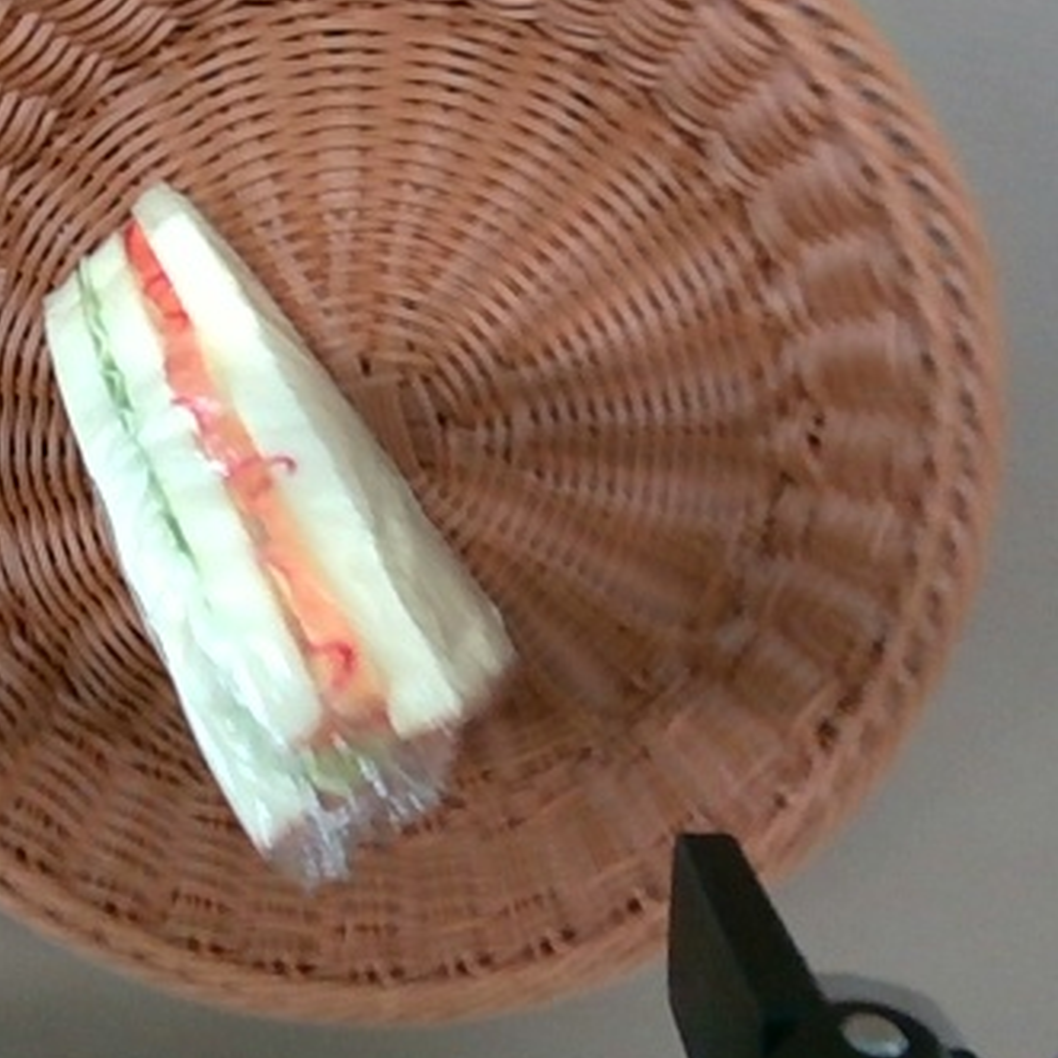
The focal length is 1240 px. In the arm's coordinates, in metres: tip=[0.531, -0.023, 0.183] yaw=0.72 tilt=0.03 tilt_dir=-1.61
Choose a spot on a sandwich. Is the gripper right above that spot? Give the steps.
Sandwich: at (276, 551)
Where the gripper would land: (347, 675)
Error right in the picture ≈ -0.015 m
Error up in the picture ≈ 0.018 m
Picture right, in the arm's axes = (cos(yaw), sin(yaw)) = (cos(0.72), sin(0.72)) = (0.752, 0.659)
Picture up, in the arm's axes = (-sin(yaw), cos(yaw)) = (-0.659, 0.752)
Move = error right · picture right + error up · picture up = -0.015 · (0.752, 0.659) + 0.018 · (-0.659, 0.752) = (-0.023, 0.004) m
New position = tip + move = (0.531, -0.023) + (-0.023, 0.004) = (0.508, -0.019) m
Length of the move = √((-0.023)² + 0.004²) = 0.023 m
Lined up (within 0.02 m)? 0.023 ≥ 0.02, so no
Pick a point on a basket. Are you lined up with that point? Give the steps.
Basket: at (656, 311)
Where the gripper would land: (347, 675)
Error right in the picture ≈ 0.073 m
Error up in the picture ≈ 0.058 m
Picture right, in the arm's axes = (cos(yaw), sin(yaw)) = (cos(0.72), sin(0.72)) = (0.752, 0.659)
Picture up, in the arm's axes = (-sin(yaw), cos(yaw)) = (-0.659, 0.752)
Move = error right · picture right + error up · picture up = 0.073 · (0.752, 0.659) + 0.058 · (-0.659, 0.752) = (0.017, 0.092) m
New position = tip + move = (0.531, -0.023) + (0.017, 0.092) = (0.548, 0.069) m
Length of the move = √(0.017² + 0.092²) = 0.094 m
Lined up (within 0.02 m)? 0.094 ≥ 0.02, so no
